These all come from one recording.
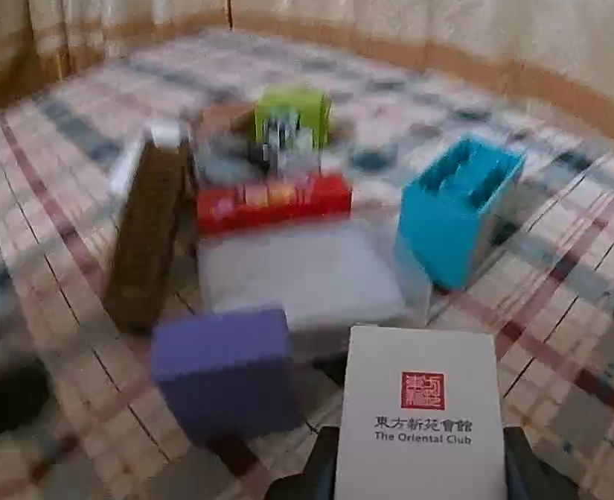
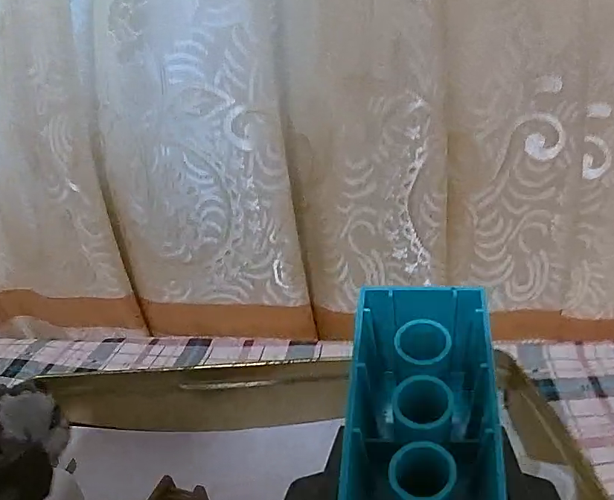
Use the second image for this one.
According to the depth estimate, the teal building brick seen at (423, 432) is 0.084 m from the camera.
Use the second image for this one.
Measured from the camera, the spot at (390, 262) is 0.308 m away.
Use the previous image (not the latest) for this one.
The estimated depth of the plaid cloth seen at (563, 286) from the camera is 0.180 m.
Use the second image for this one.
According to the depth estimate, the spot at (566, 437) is 0.156 m from the camera.
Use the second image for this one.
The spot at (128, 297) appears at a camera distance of 0.362 m.
